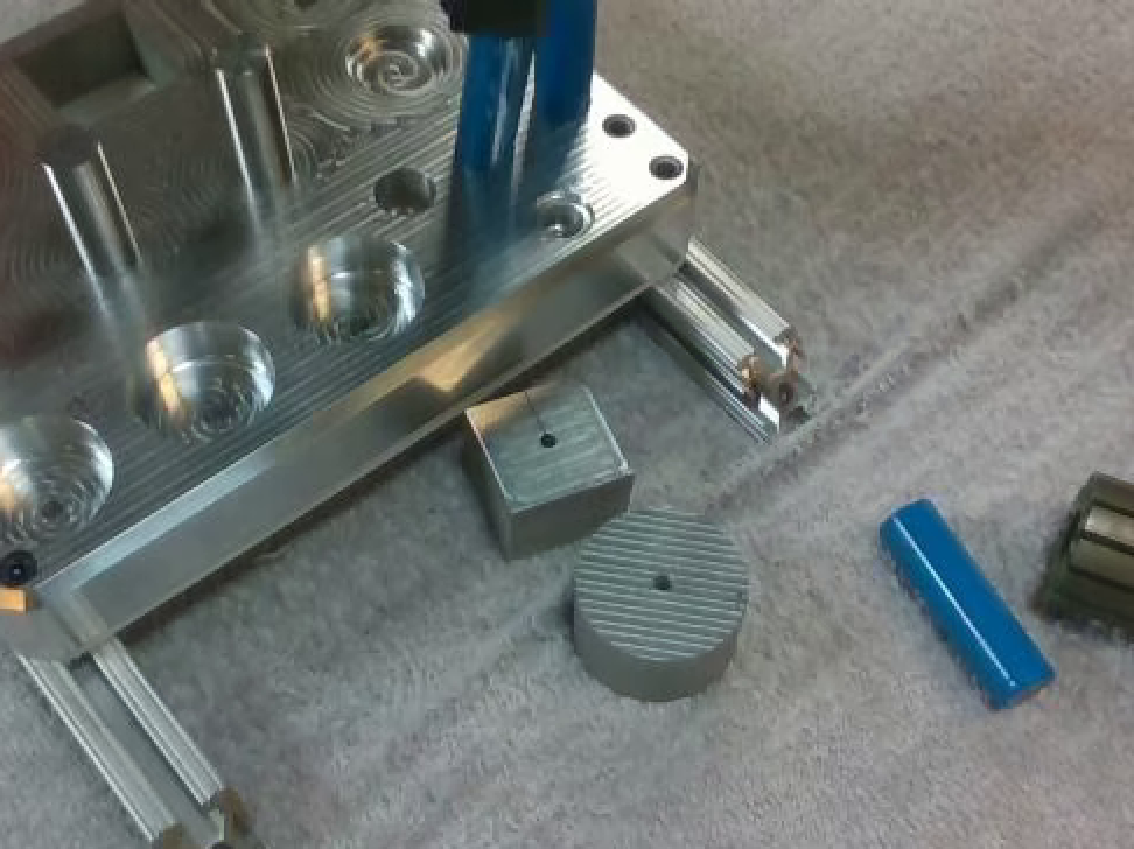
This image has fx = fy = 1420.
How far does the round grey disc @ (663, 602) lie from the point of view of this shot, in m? Along the camera's viewing axis, the round grey disc @ (663, 602) is 0.396m out.
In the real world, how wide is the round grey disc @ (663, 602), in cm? The real-world width of the round grey disc @ (663, 602) is close to 4.9cm.
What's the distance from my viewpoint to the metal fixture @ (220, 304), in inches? In this image, the depth of the metal fixture @ (220, 304) is roughly 16.1in.
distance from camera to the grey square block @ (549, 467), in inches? In this image, the depth of the grey square block @ (549, 467) is roughly 16.4in.
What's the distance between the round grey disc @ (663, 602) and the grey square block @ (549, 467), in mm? Measured point to point, the round grey disc @ (663, 602) and the grey square block @ (549, 467) are 54mm apart.
